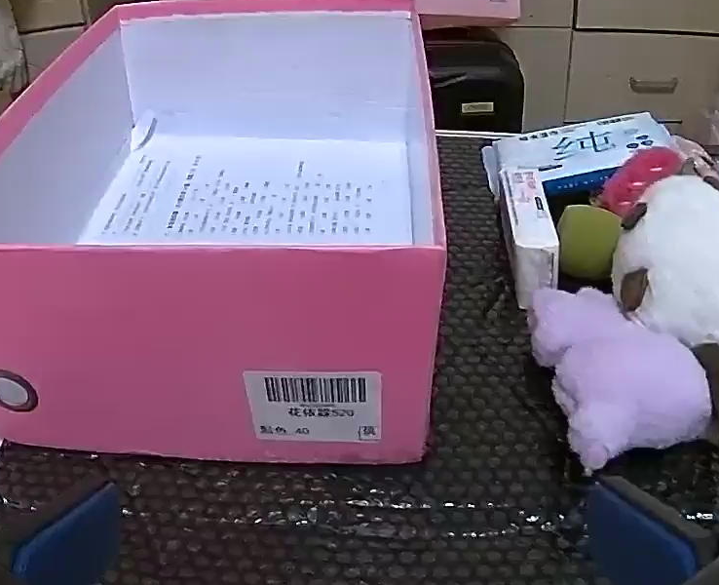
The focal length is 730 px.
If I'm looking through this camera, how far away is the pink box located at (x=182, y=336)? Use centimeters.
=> 25.0 cm.
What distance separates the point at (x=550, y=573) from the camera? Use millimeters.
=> 252 mm.
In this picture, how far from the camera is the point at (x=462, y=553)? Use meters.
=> 0.262 m.
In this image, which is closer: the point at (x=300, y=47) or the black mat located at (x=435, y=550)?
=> The black mat located at (x=435, y=550).
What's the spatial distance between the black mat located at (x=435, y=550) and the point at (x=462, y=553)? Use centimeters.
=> 1.0 cm.
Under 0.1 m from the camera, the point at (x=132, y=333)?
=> No.
